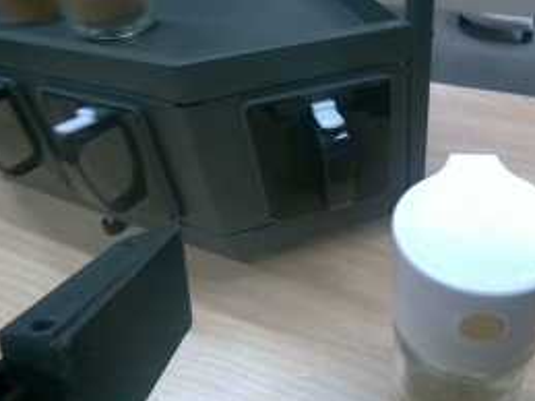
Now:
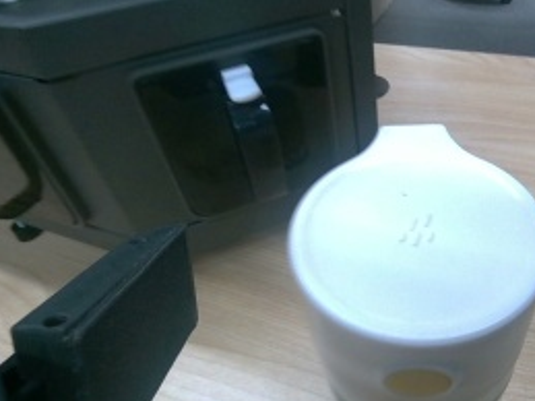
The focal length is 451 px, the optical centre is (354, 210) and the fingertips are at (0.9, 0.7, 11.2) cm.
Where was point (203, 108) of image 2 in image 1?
[294, 131]
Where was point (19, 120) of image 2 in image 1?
[150, 134]
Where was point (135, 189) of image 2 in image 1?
[228, 189]
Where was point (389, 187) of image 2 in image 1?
[461, 195]
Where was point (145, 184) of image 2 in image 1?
[236, 186]
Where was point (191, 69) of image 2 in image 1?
[290, 100]
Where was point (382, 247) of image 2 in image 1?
[459, 233]
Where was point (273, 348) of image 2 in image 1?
[330, 333]
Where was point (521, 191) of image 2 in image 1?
out of view
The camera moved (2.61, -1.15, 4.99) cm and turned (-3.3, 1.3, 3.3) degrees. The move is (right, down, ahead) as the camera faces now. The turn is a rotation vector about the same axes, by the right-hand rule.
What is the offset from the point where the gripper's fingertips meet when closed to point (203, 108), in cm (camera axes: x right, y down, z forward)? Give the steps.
Match in image 1: (294, 131)
Lens distortion: small
Corrected for the turn = (294, 131) rotated by (3.3, -1.3, -3.3) degrees = (278, 108)
Disparity in x = 278 - 203 = 75 px
Pixels from centre = 278 - 354 = -76 px
Depth = (focal length × move right - pixels from centre × move ahead) / disparity = (451 × 2.61 - (-76) × 4.99) / 75 = (1177.11 - (-379.24)) / 75 = 1556.35 / 75 = 20.8 cm
Right of the camera = (x - centre x) × depth / focal length = (203 - 354) × 20.8 / 451 = -7.0 cm
Down from the camera = (y - centre y) × depth / focal length = (108 - 210) × 20.8 / 451 = -4.7 cm
From the fingertips = (right, down, depth) - fingertips = (-7.0, -4.7, 20.8) - (0.9, 0.7, 11.2) = (-7.9, -5.4, 9.6) cm
Would closing now pinch that exact spot? no
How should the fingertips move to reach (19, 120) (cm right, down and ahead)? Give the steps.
Match in image 1: (150, 134)
Lens distortion: small
Corrected for the turn = (150, 134) rotated by (3.3, -1.3, -3.3) degrees = (130, 119)
Disparity in x = 130 - 19 = 111 px
Pixels from centre = 130 - 354 = -224 px
Depth = (focal length × move right - pixels from centre × move ahead) / disparity = (451 × 2.61 - (-224) × 4.99) / 111 = (1177.11 - (-1117.76)) / 111 = 2294.87 / 111 = 20.7 cm
Right of the camera = (x - centre x) × depth / focal length = (19 - 354) × 20.7 / 451 = -15.4 cm
Down from the camera = (y - centre y) × depth / focal length = (120 - 210) × 20.7 / 451 = -4.1 cm
From the fingertips = (right, down, depth) - fingertips = (-15.4, -4.1, 20.7) - (0.9, 0.7, 11.2) = (-16.3, -4.8, 9.5) cm
Would closing now pinch that exact spot? no
